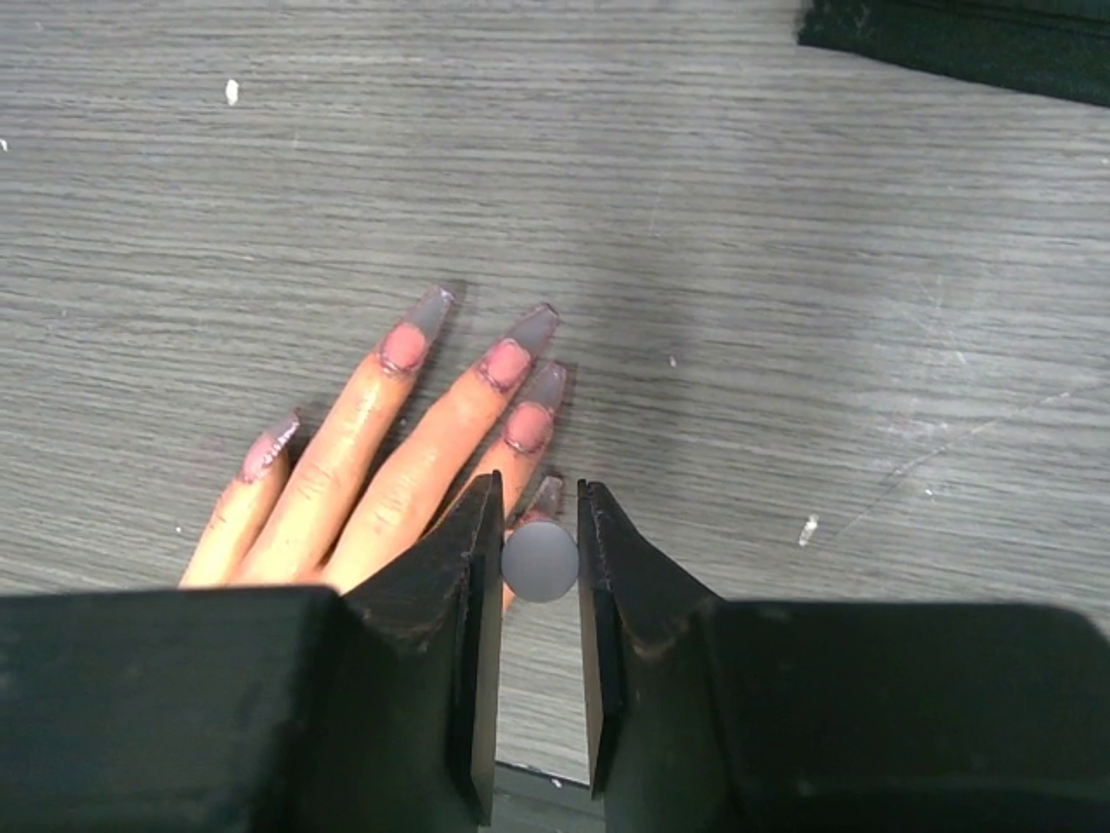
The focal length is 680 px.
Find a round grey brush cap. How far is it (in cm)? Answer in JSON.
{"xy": [541, 554], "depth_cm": 11.4}
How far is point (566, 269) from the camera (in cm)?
16.6
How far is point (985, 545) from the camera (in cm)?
15.8
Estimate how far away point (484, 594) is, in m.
0.087
